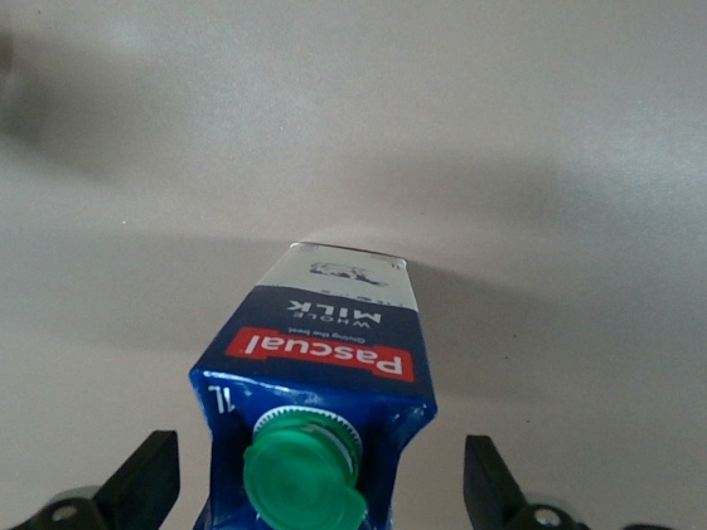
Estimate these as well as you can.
[request] Tell me which of point (158, 61) and the green cap @ (310, 485) sits nearer to the lens.
[reply] the green cap @ (310, 485)
[request] Tell me which of point (643, 52) and point (511, 382) sits nearer to the lens.
[reply] point (643, 52)
[request] Tell me which of point (100, 91) and point (338, 288) sits nearer to the lens.
[reply] point (338, 288)
[request] Tell me which of point (67, 144) and point (54, 446) sits nearer to the lens.
[reply] point (67, 144)
[request] What's the straight distance from the green cap @ (310, 485) over to point (67, 144) (m)?
[reply] approximately 0.285 metres
